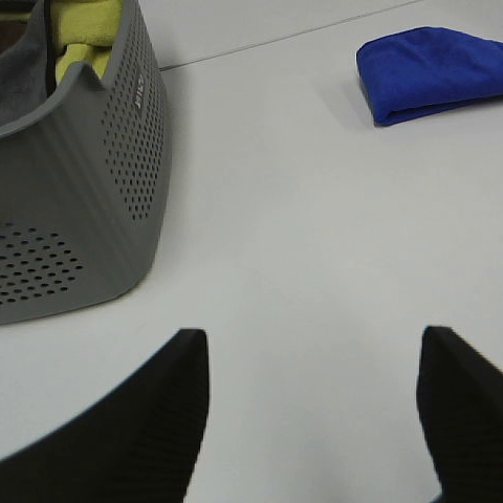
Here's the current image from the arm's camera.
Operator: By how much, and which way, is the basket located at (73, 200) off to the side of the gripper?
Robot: Roughly 158 millimetres left.
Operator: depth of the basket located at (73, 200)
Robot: Approximately 354 millimetres.
